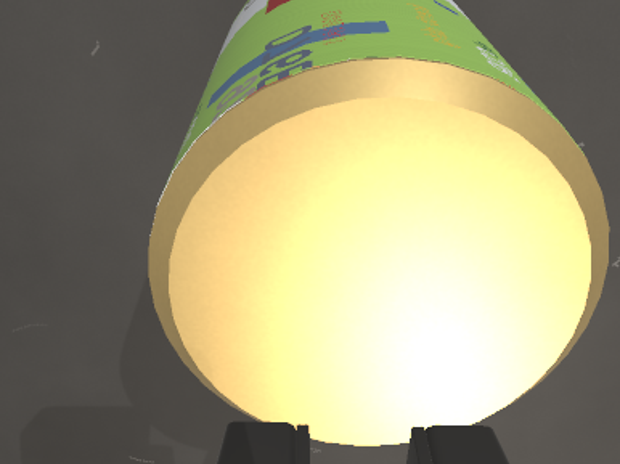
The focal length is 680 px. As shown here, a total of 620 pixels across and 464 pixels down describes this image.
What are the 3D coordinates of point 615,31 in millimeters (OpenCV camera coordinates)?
(85, -56, 197)

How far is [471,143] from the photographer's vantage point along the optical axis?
96 millimetres

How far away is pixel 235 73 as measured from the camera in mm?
116

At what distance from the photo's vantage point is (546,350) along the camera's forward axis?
0.372 ft

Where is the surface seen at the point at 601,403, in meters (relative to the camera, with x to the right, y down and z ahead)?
(0.112, 0.067, 0.267)

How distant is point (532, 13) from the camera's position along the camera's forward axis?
0.20 m

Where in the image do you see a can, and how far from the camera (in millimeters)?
[373, 214], 101 millimeters

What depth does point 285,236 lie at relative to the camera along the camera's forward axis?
10.3cm

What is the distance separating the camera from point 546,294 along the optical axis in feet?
0.35

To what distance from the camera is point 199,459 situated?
28.3 cm

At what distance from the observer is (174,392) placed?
26.4 centimetres
